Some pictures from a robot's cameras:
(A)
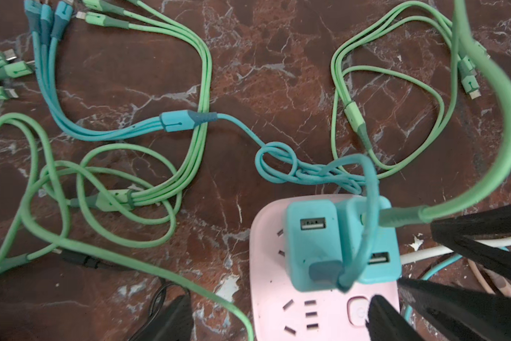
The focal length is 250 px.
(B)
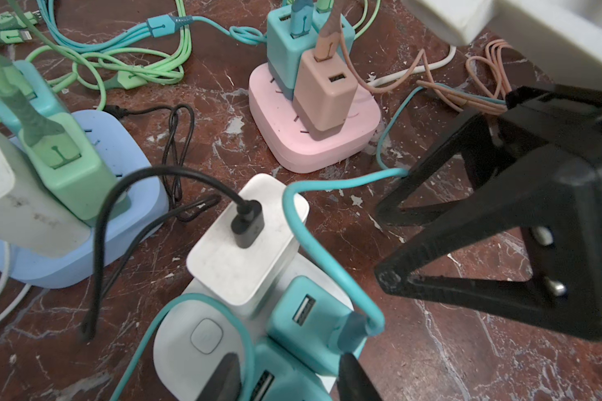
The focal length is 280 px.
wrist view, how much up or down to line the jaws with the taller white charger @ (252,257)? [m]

up 0.020 meters

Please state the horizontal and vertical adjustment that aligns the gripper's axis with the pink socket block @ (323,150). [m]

right 0.028 meters and up 0.031 meters

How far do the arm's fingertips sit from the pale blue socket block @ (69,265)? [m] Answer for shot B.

about 0.145 meters

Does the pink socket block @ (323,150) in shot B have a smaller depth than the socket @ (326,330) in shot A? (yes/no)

no

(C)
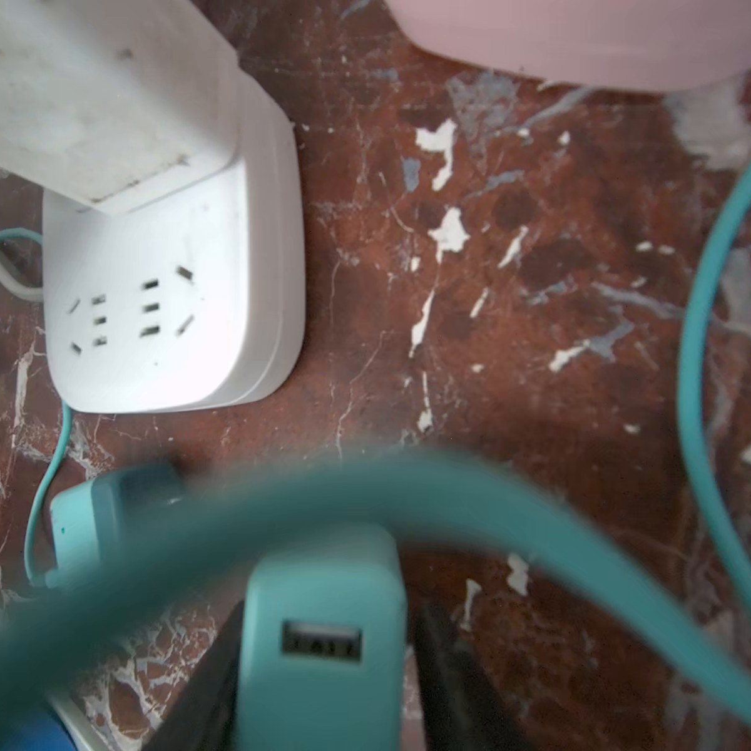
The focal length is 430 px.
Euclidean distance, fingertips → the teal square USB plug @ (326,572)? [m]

about 0.034 meters

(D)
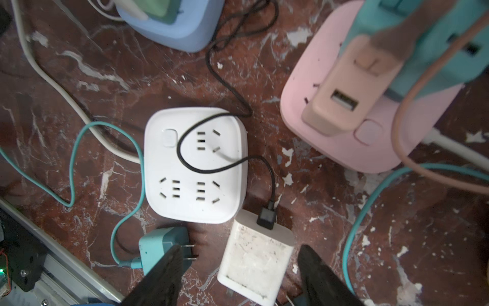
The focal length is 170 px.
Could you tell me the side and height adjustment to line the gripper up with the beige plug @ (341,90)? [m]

right 0.052 meters and up 0.076 meters

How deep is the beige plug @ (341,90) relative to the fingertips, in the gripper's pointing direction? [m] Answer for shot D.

about 0.026 meters

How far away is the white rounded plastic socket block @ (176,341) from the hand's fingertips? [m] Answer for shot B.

about 0.083 meters

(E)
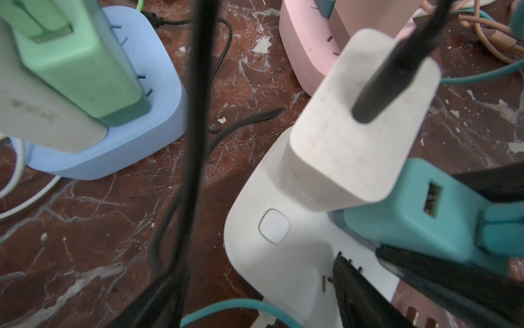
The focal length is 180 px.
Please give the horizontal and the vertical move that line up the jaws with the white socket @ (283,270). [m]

right 0.013 meters and down 0.005 meters

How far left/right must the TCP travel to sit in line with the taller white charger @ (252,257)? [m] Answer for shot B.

left 0.015 meters

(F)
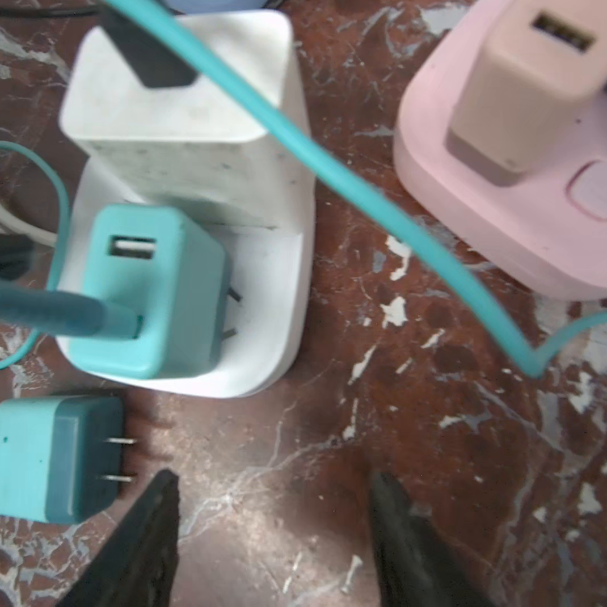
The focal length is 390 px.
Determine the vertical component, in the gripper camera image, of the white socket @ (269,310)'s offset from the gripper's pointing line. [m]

up 0.016 meters

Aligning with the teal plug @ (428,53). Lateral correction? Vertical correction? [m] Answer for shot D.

right 0.086 meters and up 0.090 meters

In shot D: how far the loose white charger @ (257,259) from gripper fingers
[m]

about 0.063 meters

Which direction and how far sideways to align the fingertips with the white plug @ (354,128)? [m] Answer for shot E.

right 0.029 meters

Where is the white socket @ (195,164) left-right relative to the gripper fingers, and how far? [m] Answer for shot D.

left 0.036 meters

